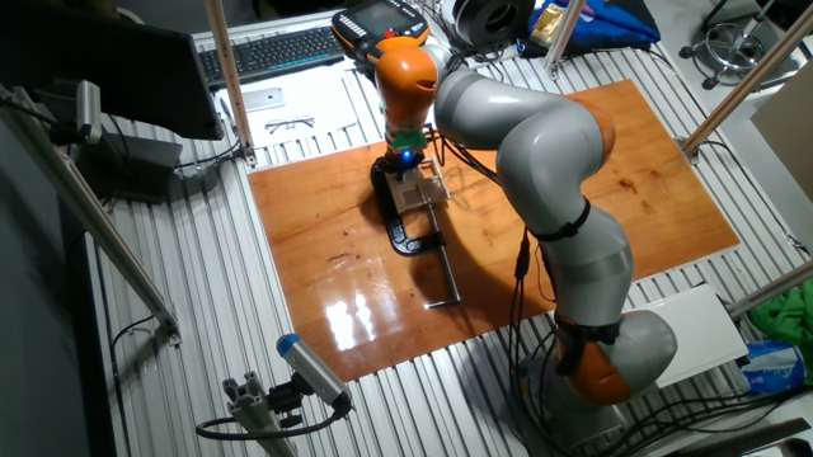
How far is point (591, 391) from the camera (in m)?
0.955
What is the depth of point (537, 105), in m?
0.973
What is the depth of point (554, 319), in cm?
100.7
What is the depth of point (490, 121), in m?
1.002
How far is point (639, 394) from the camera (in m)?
0.960
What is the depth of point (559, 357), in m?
0.987
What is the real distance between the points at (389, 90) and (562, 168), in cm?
43.7
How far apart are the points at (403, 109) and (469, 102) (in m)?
0.221
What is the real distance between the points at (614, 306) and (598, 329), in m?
0.045
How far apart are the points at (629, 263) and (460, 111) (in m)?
0.386
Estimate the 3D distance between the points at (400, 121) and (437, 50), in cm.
16.6
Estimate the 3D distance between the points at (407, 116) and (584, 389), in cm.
64.2
